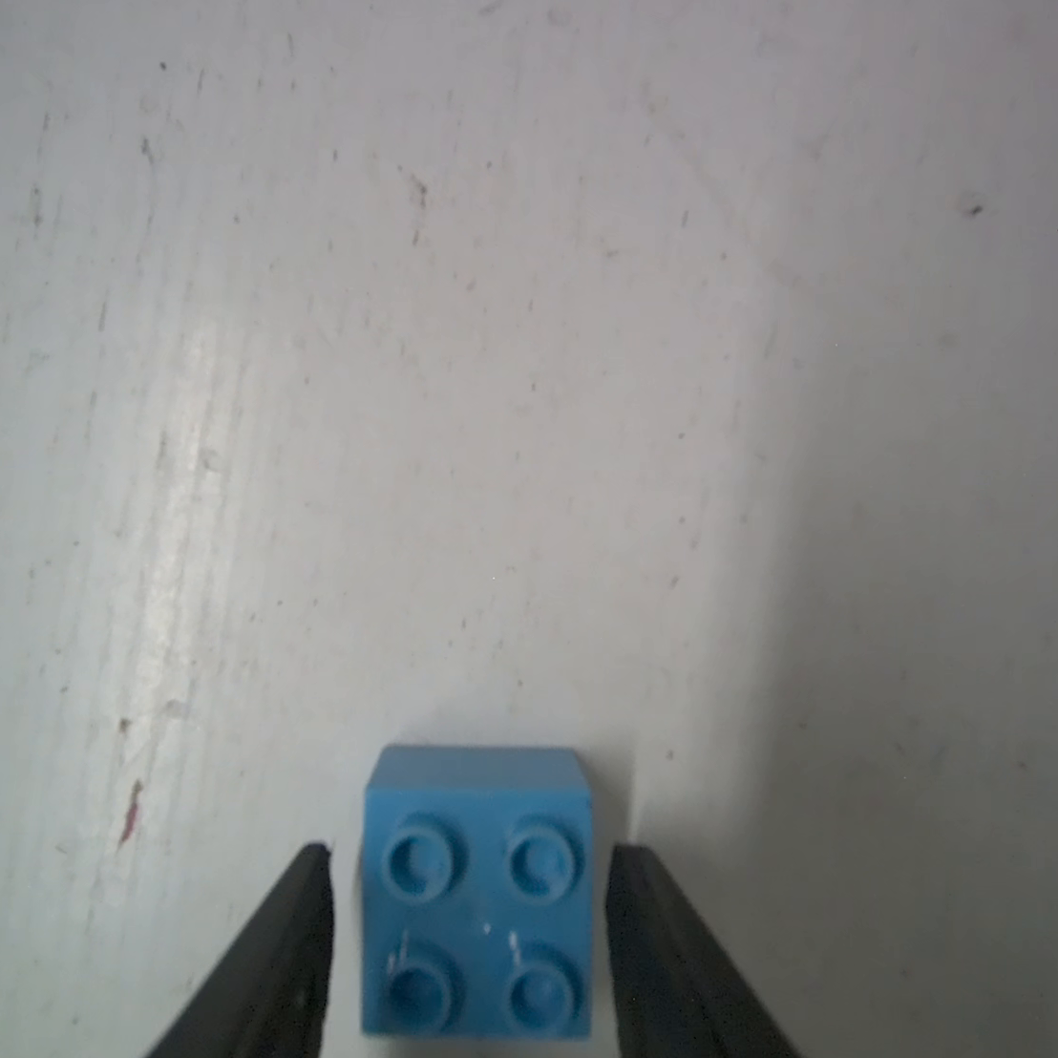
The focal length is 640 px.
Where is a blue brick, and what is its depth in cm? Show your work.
Location: (478, 815)
Endpoints: (361, 890), (590, 893)
Size in the image = sqrt((590 - 361)^2 + (893 - 890)^2) = 229 px
Actual size ≈ 3.1 cm
Distance from the camera = focal length * actual size / size in the image = 640 * 3.1 / 229 = 8.7 cm
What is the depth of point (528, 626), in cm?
11.1
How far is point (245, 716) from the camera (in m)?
0.111
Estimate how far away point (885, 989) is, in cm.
10.9
